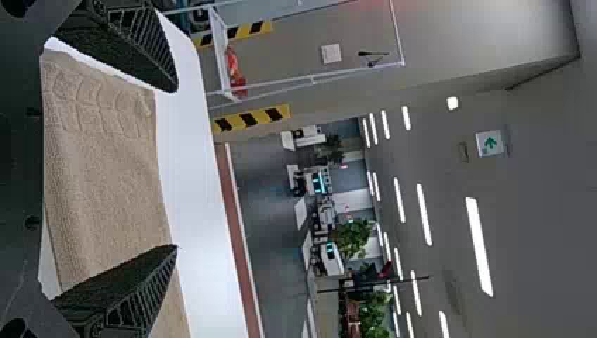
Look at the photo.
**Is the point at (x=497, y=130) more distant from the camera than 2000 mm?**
Yes.

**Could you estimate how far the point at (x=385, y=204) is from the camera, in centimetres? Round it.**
Approximately 704 cm.

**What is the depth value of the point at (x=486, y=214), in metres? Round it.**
Approximately 3.60 m.

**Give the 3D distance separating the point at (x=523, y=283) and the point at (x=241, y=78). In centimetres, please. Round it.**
Approximately 338 cm.

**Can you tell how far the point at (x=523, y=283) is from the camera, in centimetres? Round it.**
Approximately 308 cm.

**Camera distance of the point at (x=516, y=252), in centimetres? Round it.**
Approximately 311 cm.

